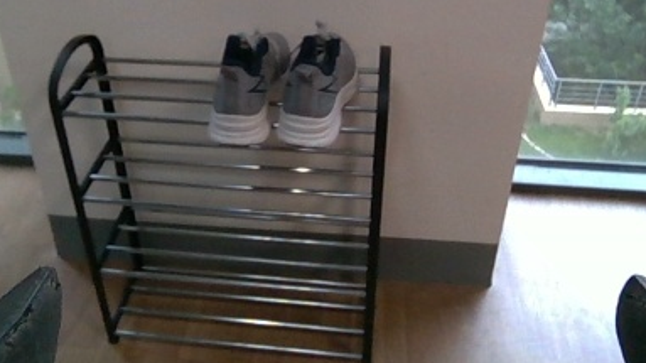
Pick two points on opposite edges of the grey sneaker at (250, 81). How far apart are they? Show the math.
Real size ≈ 16.7 cm
Edges: (237, 144), (260, 34)
Size in pixels = √((260 - 237)² + (144 - 34)²) = 112 px
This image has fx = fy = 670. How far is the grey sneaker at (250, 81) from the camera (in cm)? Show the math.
Distance from the camera = focal length · real size / size in pixels = 670 · 16.7 / 112 = 99.9 cm
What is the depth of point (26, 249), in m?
1.398
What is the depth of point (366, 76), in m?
1.008
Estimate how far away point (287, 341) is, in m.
1.127
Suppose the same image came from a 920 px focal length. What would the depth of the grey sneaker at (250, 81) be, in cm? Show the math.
Distance from the camera = focal length · real size / size in pixels = 920 · 16.7 / 112 = 137.2 cm
